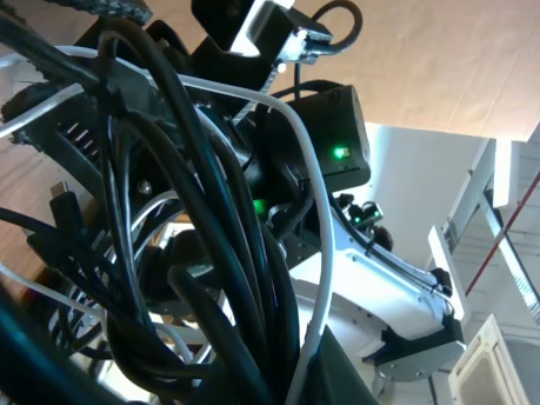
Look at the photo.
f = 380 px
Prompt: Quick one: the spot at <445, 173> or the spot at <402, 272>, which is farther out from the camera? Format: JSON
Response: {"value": "spot at <445, 173>"}

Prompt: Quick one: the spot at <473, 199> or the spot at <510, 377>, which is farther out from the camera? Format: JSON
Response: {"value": "spot at <473, 199>"}

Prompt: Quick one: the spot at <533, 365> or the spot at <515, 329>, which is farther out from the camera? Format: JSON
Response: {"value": "spot at <515, 329>"}

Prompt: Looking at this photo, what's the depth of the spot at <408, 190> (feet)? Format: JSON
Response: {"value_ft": 12.7}

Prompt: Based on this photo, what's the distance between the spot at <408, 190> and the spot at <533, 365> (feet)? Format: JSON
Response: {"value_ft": 6.2}

